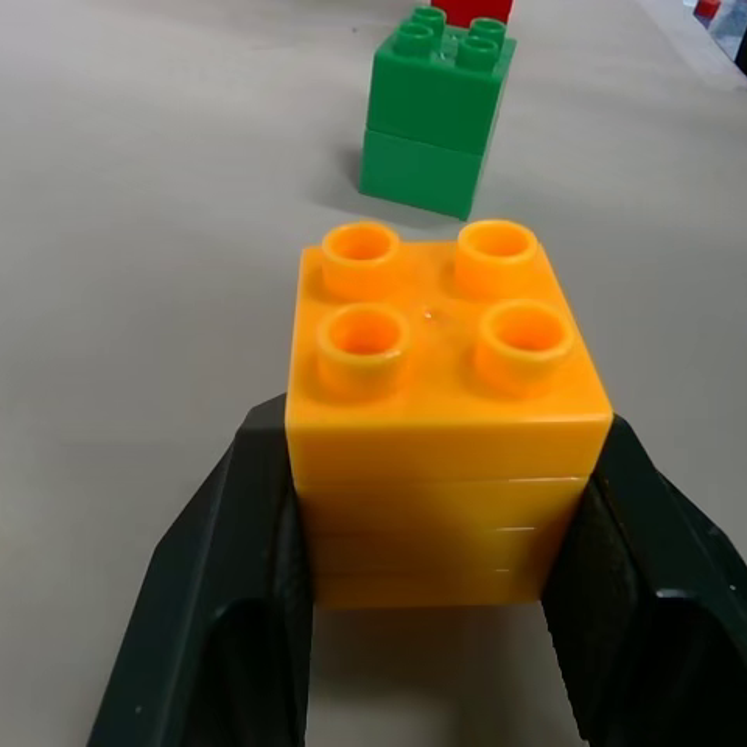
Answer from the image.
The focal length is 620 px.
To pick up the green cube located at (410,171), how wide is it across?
Around 1.8 cm, I'd say.
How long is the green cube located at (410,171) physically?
Around 3.3 cm long.
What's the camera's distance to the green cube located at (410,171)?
I'd say 17.4 cm.
